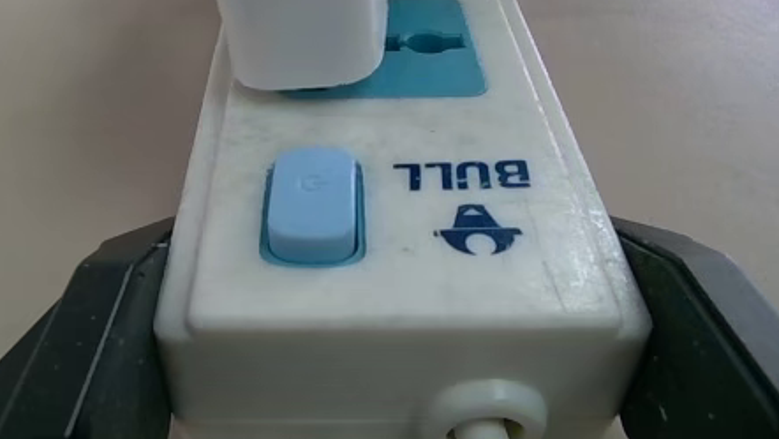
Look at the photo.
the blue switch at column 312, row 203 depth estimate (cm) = 8.8
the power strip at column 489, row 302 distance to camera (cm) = 7.9
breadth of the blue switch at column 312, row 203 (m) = 0.012
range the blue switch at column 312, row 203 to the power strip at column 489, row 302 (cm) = 2.5
